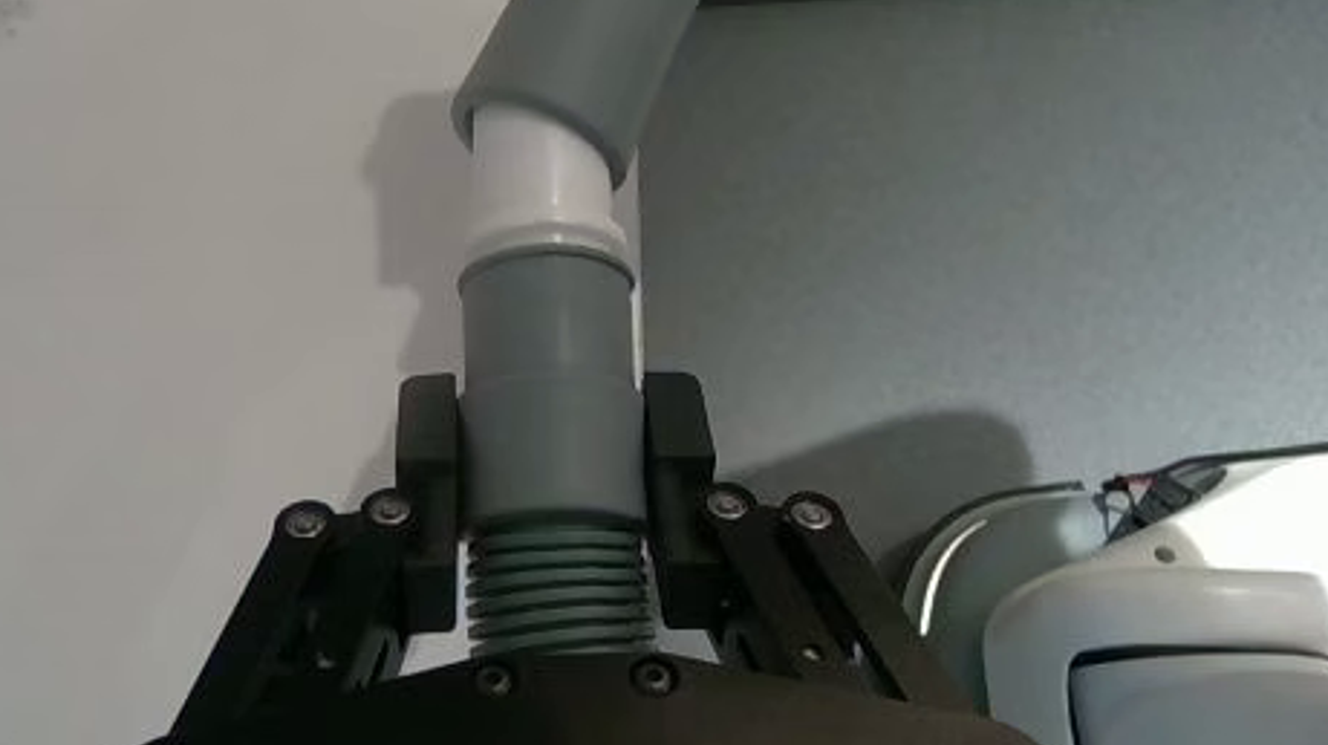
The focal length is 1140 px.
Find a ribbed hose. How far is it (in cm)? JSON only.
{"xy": [558, 587], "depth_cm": 15.7}
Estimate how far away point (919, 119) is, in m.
1.18
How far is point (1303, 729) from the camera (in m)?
0.58
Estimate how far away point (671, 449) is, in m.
0.16
